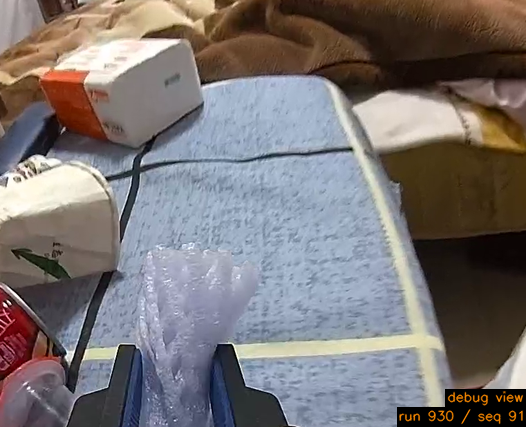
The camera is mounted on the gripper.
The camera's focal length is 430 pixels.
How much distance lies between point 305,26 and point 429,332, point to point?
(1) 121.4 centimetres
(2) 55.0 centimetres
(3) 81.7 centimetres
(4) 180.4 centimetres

2

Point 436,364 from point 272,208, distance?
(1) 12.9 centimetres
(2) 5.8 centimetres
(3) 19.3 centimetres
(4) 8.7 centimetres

1

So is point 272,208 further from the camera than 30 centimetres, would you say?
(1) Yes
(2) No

2

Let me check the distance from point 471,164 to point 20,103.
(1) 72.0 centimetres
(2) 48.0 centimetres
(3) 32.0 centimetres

1

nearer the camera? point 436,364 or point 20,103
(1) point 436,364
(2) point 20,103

1

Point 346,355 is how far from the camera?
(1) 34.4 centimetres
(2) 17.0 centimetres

2

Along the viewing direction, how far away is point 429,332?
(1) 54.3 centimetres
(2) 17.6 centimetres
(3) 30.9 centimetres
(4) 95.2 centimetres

2

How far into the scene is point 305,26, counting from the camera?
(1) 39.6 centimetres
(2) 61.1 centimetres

2

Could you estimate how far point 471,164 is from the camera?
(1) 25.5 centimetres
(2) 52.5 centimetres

2

